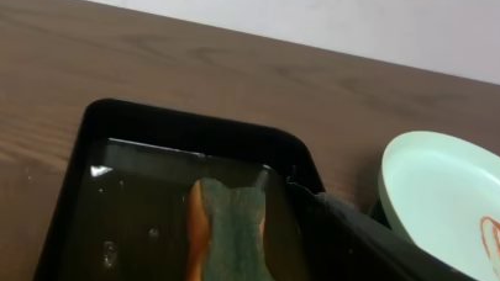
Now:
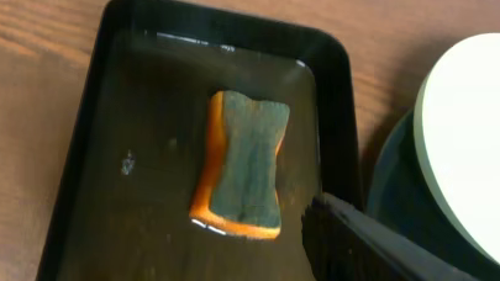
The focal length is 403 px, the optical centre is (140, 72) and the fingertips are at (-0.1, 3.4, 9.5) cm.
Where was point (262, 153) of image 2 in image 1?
[247, 230]
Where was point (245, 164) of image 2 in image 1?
[232, 243]
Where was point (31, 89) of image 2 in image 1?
[9, 189]
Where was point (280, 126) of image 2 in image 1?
[259, 206]
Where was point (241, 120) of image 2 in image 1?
[221, 200]
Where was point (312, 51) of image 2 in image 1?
[275, 151]
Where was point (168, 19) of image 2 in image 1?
[143, 126]
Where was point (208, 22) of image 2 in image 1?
[178, 128]
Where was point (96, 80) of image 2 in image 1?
[77, 170]
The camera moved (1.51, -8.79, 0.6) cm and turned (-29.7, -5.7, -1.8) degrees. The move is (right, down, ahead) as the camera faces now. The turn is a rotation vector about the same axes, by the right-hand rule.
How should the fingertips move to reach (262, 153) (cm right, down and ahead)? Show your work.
Match in image 1: (247, 230)
Lens distortion: small
Without the rotation = (247, 230) rotated by (29.7, 5.7, 1.8) degrees = (282, 18)
Disparity in y = 18 - 153 = -135 px
Pixels from centre = 18 - 72 = -54 px
Depth = (focal length · move down - pixels from centre · move ahead) / disparity = (403 · (-8.79) - (-54) · 0.6) / (-135) = (-3542.37 - (-32.4)) / (-135) = -3509.97 / (-135) = 26.0 cm
Right of the camera = (x - centre x) · depth / focal length = (262 - 140) · 26.0 / 403 = 7.9 cm
Down from the camera = (y - centre y) · depth / focal length = (153 - 72) · 26.0 / 403 = 5.2 cm
Offset = (right, down, depth) - fingertips = (7.9, 5.2, 26.0) - (-0.1, 3.4, 9.5) = (8.0, 1.8, 16.5) cm
Between the fingers? no
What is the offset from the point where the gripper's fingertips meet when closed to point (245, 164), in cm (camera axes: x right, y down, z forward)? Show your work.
Match in image 1: (232, 243)
Lens distortion: small
Without the rotation = (232, 243) rotated by (29.7, 5.7, 1.8) degrees = (265, 29)
Disparity in y = 29 - 164 = -135 px
Pixels from centre = 29 - 72 = -43 px
Depth = (focal length · move down - pixels from centre · move ahead) / disparity = (403 · (-8.79) - (-43) · 0.6) / (-135) = (-3542.37 - (-25.8)) / (-135) = -3516.57 / (-135) = 26.0 cm
Right of the camera = (x - centre x) · depth / focal length = (245 - 140) · 26.0 / 403 = 6.8 cm
Down from the camera = (y - centre y) · depth / focal length = (164 - 72) · 26.0 / 403 = 5.9 cm
Offset = (right, down, depth) - fingertips = (6.8, 5.9, 26.0) - (-0.1, 3.4, 9.5) = (6.9, 2.5, 16.5) cm
Between the fingers? no
